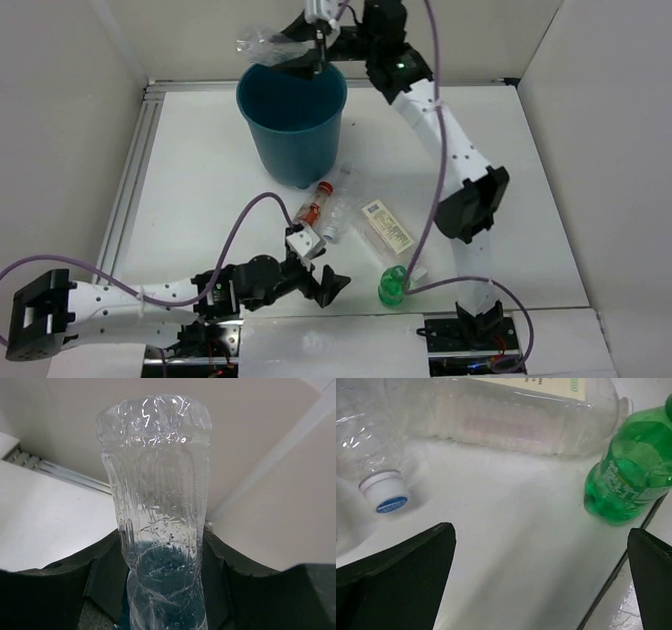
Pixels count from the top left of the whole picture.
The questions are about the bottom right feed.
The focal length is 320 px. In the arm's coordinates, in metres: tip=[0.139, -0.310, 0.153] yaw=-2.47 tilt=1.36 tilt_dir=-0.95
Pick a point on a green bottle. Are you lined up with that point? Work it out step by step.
Green bottle: at (650, 456)
Where the gripper would land, going straight down: (508, 590)
Offset right in the picture ~ 0.080 m
Offset up in the picture ~ 0.073 m
Picture right, in the arm's axes = (cos(yaw), sin(yaw)) = (cos(-2.47), sin(-2.47)) = (-0.783, -0.622)
Picture up, in the arm's axes = (-sin(yaw), cos(yaw)) = (0.622, -0.783)
Move = offset right * picture right + offset up * picture up = 0.080 * (-0.783, -0.622) + 0.073 * (0.622, -0.783) = (-0.017, -0.107) m
New position = tip + move = (0.139, -0.310) + (-0.017, -0.107) = (0.122, -0.417) m
Distance to move = sqrt((-0.017)**2 + (-0.107)**2) = 0.108 m
Lined up (within 0.02 m)? 0.108 >= 0.02, so no
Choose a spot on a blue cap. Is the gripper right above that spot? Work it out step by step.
Blue cap: at (391, 503)
Where the gripper would land, going straight down: (508, 590)
Offset right in the picture ~ -0.098 m
Offset up in the picture ~ 0.055 m
Picture right, in the arm's axes = (cos(yaw), sin(yaw)) = (cos(-2.47), sin(-2.47)) = (-0.783, -0.622)
Picture up, in the arm's axes = (-sin(yaw), cos(yaw)) = (0.622, -0.783)
Move = offset right * picture right + offset up * picture up = -0.098 * (-0.783, -0.622) + 0.055 * (0.622, -0.783) = (0.111, 0.018) m
New position = tip + move = (0.139, -0.310) + (0.111, 0.018) = (0.250, -0.292) m
Distance to move = sqrt(0.111**2 + 0.018**2) = 0.112 m
Lined up (within 0.02 m)? 0.112 >= 0.02, so no
